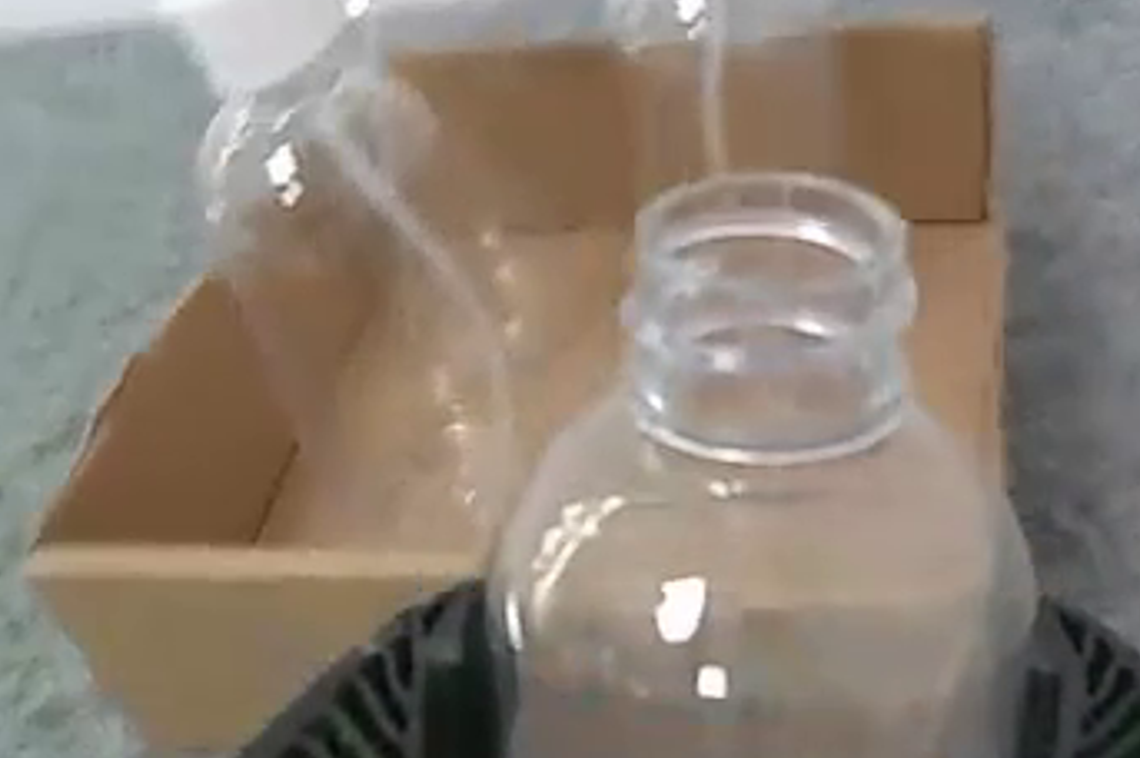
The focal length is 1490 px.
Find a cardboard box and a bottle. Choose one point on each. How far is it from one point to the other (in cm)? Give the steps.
Cardboard box: pixel (204, 560), depth ≈ 23.6 cm
Bottle: pixel (766, 593), depth ≈ 11.5 cm
Difference across the image ≈ 9.0 cm
Depth difference = 23.6 - 11.5 = 12.1 cm
Distance = √(difference across the image² + depth difference²) = √(9.0² + 12.1²) = 15.1 cm
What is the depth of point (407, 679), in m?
0.115
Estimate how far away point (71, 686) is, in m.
0.289
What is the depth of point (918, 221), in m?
0.362
